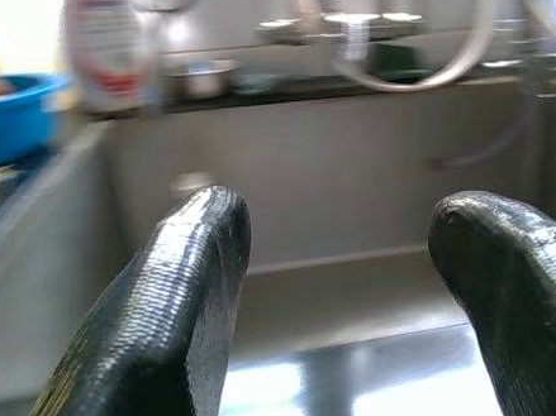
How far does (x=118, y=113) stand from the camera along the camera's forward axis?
22.31 inches

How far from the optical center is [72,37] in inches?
20.79

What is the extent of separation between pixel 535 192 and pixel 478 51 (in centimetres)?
20.4

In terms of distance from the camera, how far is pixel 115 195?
0.559 meters

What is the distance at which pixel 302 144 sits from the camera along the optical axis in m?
0.609

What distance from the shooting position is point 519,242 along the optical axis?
2.78 inches

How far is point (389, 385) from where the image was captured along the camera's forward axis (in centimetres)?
16.9

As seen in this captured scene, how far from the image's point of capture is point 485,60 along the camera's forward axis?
0.625 meters

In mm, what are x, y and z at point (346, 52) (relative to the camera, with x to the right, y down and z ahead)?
(75, -172, 544)

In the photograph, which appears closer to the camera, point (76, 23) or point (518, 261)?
point (518, 261)

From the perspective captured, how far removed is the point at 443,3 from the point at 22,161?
19.81 inches

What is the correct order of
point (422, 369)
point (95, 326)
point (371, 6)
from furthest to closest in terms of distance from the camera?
1. point (371, 6)
2. point (422, 369)
3. point (95, 326)

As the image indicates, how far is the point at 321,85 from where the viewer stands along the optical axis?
22.97 inches

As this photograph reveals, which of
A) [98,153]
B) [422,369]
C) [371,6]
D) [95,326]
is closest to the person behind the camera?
[95,326]

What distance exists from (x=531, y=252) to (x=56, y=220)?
37.9 cm

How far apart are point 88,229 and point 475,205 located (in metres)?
0.422

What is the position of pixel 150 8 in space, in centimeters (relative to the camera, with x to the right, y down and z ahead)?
(-14.1, -22.1, 55.4)

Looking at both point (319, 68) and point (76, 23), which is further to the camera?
point (319, 68)

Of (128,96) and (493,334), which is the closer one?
(493,334)

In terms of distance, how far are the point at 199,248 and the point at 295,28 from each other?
1.750ft

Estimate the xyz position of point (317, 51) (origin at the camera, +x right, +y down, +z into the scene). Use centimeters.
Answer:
(4.6, -18.4, 57.9)

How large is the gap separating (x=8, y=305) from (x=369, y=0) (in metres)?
0.483

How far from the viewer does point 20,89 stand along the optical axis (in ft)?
1.643
